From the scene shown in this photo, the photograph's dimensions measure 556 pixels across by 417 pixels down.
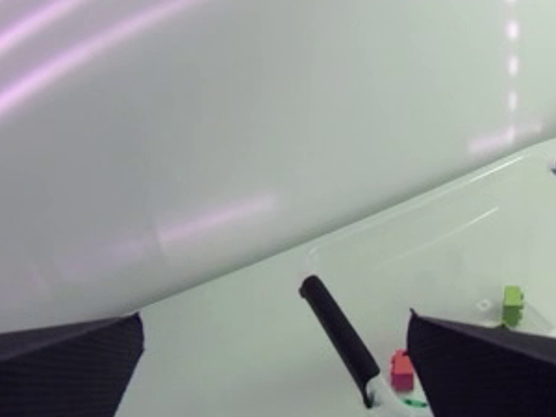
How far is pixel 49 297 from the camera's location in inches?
22.85

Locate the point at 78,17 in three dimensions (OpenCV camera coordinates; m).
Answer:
(-0.247, -0.239, 0.443)

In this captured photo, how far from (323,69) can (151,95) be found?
24.1cm

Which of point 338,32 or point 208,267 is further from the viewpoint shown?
point 208,267

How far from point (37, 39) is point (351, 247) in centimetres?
52.7

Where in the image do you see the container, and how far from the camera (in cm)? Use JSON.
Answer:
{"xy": [534, 249], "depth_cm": 42.6}

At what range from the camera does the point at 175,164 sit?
22.16 inches

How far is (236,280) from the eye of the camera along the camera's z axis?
2.061 ft

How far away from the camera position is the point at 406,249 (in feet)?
1.918

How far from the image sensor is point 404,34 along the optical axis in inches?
22.92

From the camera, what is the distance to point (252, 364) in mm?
478

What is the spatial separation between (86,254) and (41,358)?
571mm

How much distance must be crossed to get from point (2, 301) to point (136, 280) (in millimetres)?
232

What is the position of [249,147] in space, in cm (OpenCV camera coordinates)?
(-4.0, -8.6, 58.6)

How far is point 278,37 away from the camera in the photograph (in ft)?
1.751

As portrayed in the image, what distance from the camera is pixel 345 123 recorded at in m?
0.616

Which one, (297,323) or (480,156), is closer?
(297,323)
